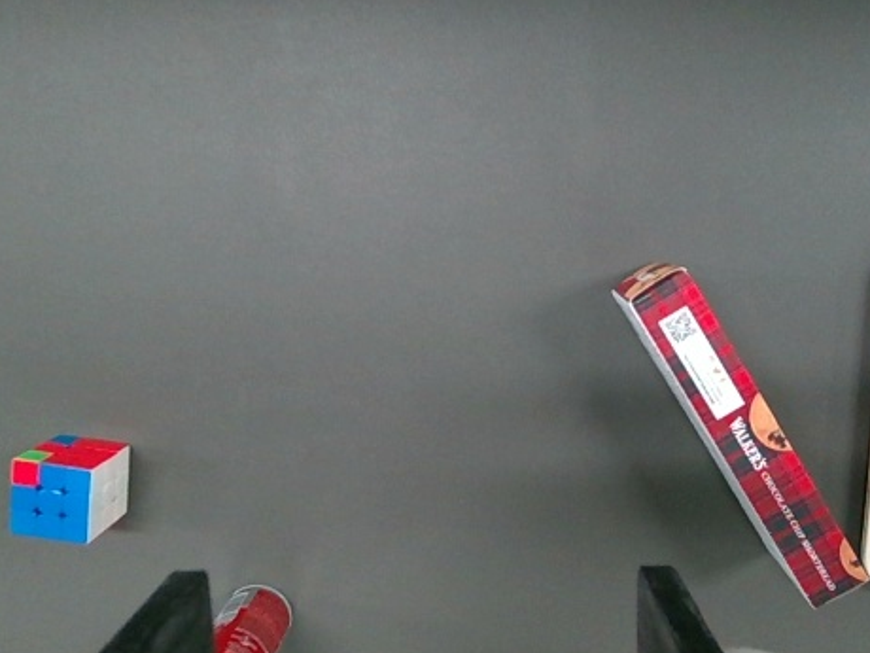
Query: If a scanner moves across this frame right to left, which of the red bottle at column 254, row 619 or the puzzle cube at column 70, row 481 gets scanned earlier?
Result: The red bottle
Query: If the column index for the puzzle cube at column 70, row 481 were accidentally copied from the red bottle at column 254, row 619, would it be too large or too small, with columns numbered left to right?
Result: Too large
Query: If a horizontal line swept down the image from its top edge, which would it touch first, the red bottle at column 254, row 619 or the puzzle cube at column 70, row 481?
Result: The puzzle cube
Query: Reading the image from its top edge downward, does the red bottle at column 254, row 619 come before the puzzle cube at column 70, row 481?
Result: No
